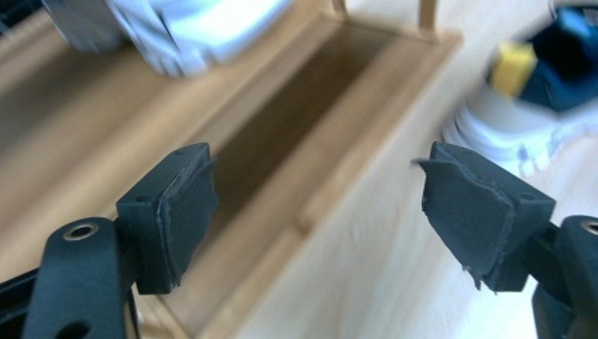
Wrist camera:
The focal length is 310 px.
the point at (460,198) z distance from camera - 0.088m
the point at (580,189) to the point at (502,262) straight line - 0.260m
d_depth(the point at (399,88), the point at (502,262)) - 0.286m
the point at (580,189) observed depth - 0.256m
farther from camera (the point at (320,229) vs the point at (378,319)) - the point at (320,229)
depth of the point at (385,192) - 0.298m
